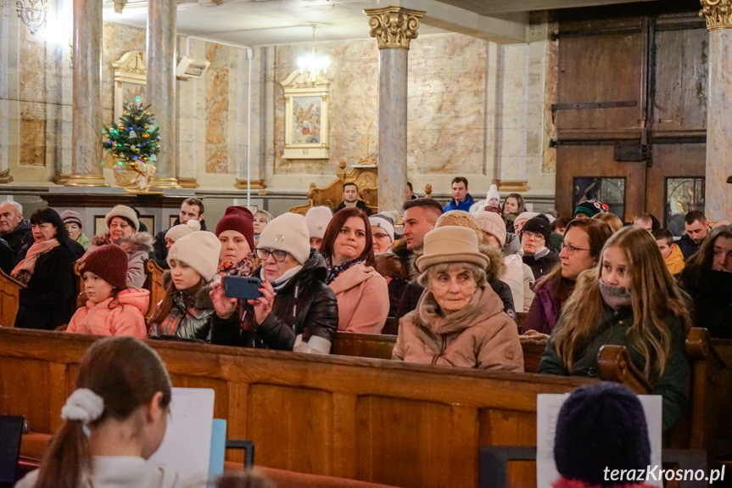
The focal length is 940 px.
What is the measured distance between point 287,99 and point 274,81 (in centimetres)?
57

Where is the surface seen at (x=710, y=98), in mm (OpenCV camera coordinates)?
(4233, -1783, 11594)

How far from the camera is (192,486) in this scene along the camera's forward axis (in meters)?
2.20

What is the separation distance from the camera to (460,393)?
3264 mm

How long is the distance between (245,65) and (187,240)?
1559cm

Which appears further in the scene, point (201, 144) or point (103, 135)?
point (201, 144)

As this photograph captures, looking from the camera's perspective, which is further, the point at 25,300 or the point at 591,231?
the point at 25,300

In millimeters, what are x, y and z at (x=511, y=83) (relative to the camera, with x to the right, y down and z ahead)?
(2579, -2834, 16672)

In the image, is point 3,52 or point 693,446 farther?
point 3,52

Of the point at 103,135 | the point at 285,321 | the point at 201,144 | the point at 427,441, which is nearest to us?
the point at 427,441

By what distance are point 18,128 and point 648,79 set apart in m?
10.4

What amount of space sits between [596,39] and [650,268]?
13098 mm

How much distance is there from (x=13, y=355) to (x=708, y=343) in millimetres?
2926

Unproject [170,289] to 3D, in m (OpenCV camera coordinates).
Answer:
(-0.97, 0.23, 4.68)

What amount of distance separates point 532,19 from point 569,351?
44.5 ft

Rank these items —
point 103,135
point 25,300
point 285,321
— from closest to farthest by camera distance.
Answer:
point 285,321, point 25,300, point 103,135

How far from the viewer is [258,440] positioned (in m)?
3.59

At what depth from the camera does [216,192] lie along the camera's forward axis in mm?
19328

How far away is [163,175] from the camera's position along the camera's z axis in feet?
44.3

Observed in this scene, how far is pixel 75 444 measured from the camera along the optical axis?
6.37 feet

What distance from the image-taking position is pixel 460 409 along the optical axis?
3262 millimetres

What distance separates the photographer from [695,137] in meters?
15.1

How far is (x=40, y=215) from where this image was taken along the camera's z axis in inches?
290
